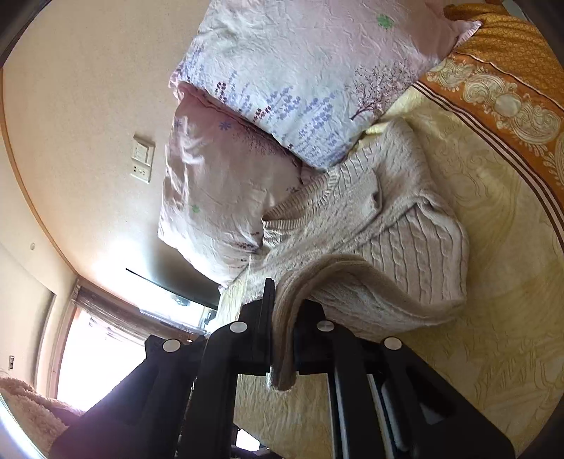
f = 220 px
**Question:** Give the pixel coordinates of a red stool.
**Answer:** Not visible.

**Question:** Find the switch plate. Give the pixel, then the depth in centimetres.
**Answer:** <144, 159>, 57.6 cm

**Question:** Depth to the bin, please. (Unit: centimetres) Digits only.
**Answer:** Not in frame.

